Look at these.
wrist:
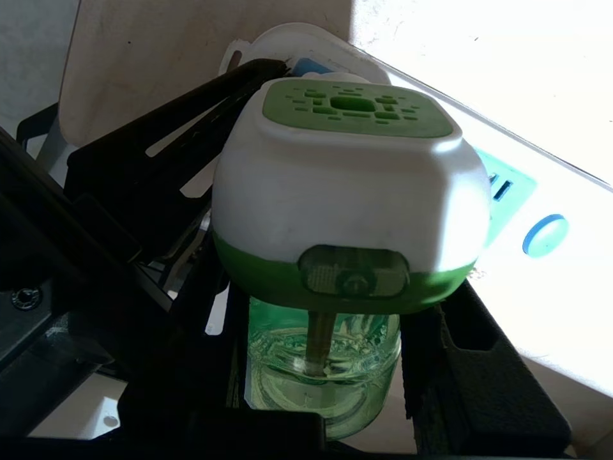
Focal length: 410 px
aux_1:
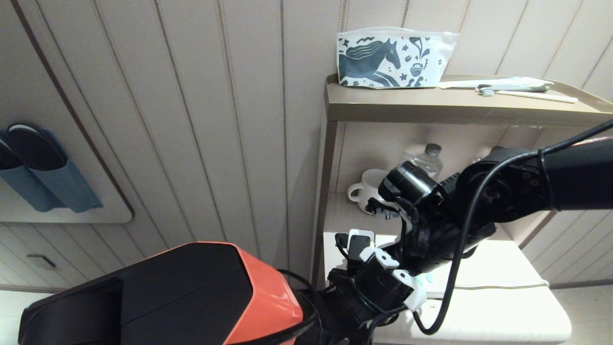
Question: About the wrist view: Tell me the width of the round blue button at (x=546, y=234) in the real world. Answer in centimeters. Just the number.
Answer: 2.1

